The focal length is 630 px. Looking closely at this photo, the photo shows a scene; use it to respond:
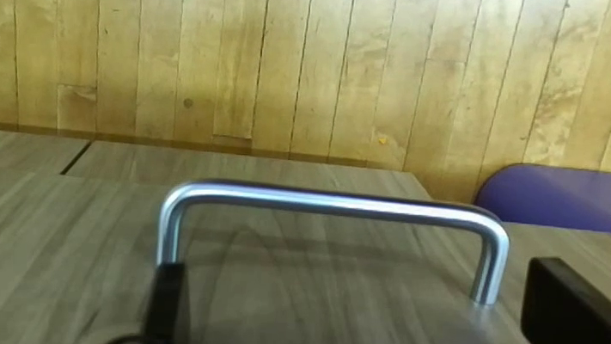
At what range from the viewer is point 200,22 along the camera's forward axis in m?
0.88

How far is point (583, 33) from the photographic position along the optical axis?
929 mm

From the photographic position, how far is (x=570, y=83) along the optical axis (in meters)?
0.95

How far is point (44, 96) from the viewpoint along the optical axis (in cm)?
89.4

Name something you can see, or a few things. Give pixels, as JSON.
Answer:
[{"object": "handle", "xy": [327, 199]}]

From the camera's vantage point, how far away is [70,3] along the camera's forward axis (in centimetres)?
86.0

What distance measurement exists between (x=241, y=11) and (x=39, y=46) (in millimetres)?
292

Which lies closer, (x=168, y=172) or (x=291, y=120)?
(x=168, y=172)

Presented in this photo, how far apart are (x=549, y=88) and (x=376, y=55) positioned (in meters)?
0.25

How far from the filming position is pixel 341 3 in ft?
2.92

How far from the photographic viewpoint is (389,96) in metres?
0.93

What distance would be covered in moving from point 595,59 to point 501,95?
13.4 cm

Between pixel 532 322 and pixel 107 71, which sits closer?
pixel 532 322

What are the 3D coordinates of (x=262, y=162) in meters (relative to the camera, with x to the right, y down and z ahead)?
(-0.059, -0.013, 0.849)

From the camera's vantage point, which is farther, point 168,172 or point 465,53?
point 465,53

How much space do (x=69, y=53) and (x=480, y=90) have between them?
59.1cm

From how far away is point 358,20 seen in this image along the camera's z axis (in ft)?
2.94

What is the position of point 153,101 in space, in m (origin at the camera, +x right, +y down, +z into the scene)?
(-0.223, -0.104, 0.908)
